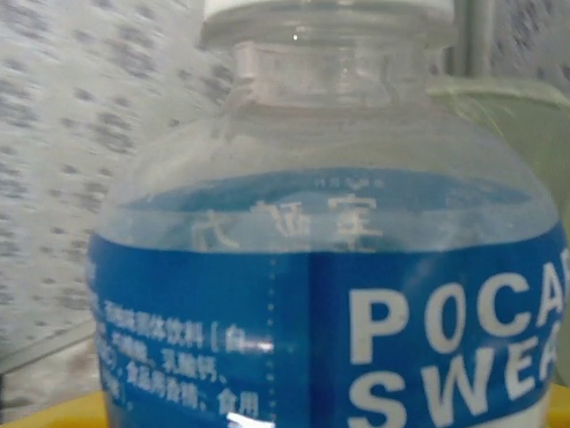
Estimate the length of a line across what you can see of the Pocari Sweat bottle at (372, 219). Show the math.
True span: about 6.4 cm
Endpoints: (100, 219), (557, 219)
Apparent span = 557 - 100 = 457 px
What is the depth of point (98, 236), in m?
0.061
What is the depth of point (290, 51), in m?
0.067
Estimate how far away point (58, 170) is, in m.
0.448
